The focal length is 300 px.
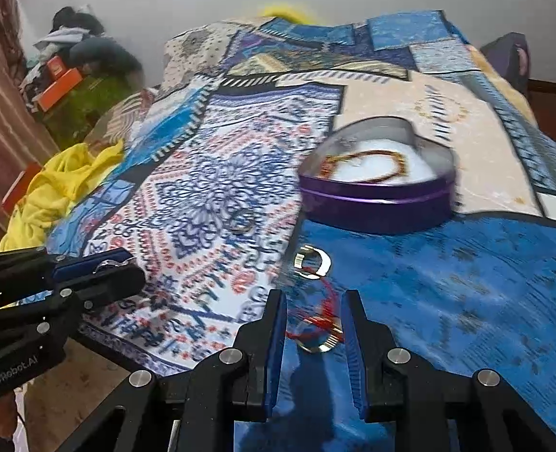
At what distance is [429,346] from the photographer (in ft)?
0.38

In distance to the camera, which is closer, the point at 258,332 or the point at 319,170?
the point at 258,332

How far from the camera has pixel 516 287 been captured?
10.7 cm

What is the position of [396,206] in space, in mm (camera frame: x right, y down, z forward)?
(64, -11, 151)

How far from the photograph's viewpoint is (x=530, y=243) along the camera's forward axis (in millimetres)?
124

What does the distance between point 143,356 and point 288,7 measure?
4.931 ft

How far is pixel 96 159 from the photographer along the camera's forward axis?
596 mm

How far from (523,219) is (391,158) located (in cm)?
10.0

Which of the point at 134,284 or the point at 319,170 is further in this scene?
the point at 319,170

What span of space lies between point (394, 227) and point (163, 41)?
175.8cm

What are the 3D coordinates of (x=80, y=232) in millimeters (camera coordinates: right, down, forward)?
(-176, 6, 221)

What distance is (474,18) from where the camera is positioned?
92.7cm

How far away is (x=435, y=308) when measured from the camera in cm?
12.4

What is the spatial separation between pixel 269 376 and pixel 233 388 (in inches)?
0.41

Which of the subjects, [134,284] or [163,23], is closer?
[134,284]

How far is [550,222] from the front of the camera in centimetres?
13.0

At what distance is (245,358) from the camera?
0.08 metres

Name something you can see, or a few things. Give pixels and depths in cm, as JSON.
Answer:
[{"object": "yellow garment", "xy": [63, 187], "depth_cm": 55.9}]
